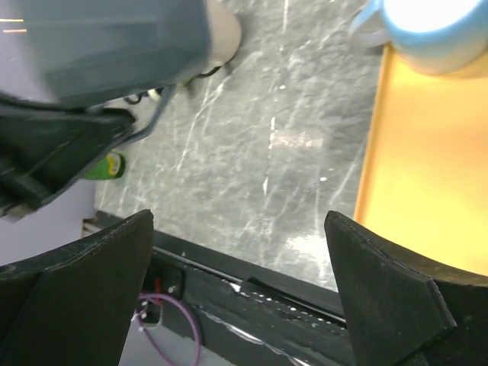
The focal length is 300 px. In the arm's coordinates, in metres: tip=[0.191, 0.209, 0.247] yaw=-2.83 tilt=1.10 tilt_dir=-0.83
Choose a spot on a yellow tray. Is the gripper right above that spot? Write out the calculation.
Yellow tray: pixel (422, 198)
Going straight down, the gripper lands at: (380, 209)
Error right in the picture ~ 0.042 m
Error up in the picture ~ 0.013 m
Picture right, in the arm's axes = (cos(yaw), sin(yaw)) = (cos(-2.83), sin(-2.83)) = (-0.952, -0.307)
Picture up, in the arm's axes = (-sin(yaw), cos(yaw)) = (0.307, -0.952)
Move = error right * picture right + error up * picture up = 0.042 * (-0.952, -0.307) + 0.013 * (0.307, -0.952) = (-0.036, -0.025) m
Goal = tip + move = (0.191, 0.209) + (-0.036, -0.025) = (0.155, 0.184) m
Length of the move = sqrt((-0.036)**2 + (-0.025)**2) = 0.044 m
Lined up (within 0.02 m)? 0.044 >= 0.02, so no
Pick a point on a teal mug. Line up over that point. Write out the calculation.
Teal mug: pixel (438, 36)
Going straight down, the gripper lands at: (380, 209)
Error right in the picture ~ 0.071 m
Error up in the picture ~ 0.138 m
Picture right, in the arm's axes = (cos(yaw), sin(yaw)) = (cos(-2.83), sin(-2.83)) = (-0.952, -0.307)
Picture up, in the arm's axes = (-sin(yaw), cos(yaw)) = (0.307, -0.952)
Move = error right * picture right + error up * picture up = 0.071 * (-0.952, -0.307) + 0.138 * (0.307, -0.952) = (-0.025, -0.153) m
Goal = tip + move = (0.191, 0.209) + (-0.025, -0.153) = (0.166, 0.056) m
Length of the move = sqrt((-0.025)**2 + (-0.153)**2) = 0.155 m
Lined up already (within 0.02 m)? 0.155 >= 0.02, so no
